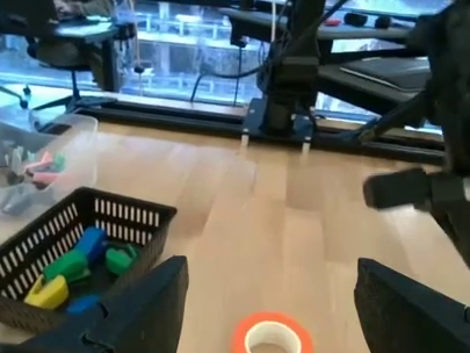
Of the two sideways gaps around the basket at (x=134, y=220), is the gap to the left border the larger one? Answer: no
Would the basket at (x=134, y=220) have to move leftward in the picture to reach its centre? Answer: no
